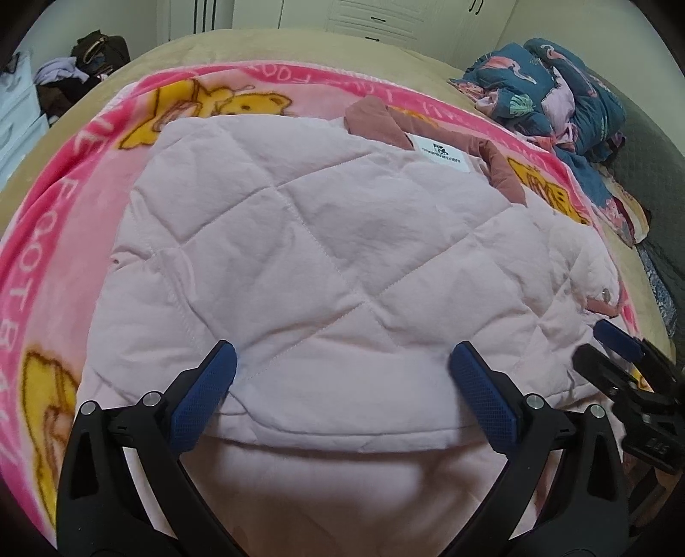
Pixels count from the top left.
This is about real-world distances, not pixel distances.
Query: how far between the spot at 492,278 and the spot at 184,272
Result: 14.1 centimetres
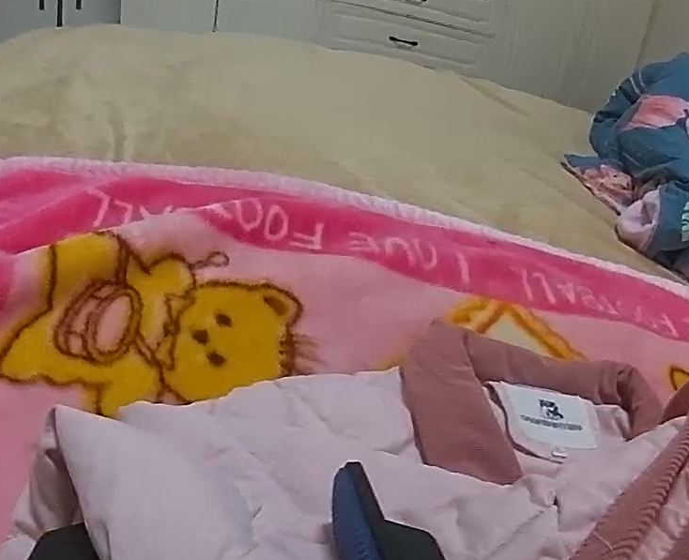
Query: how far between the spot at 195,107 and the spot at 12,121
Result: 28.0 centimetres
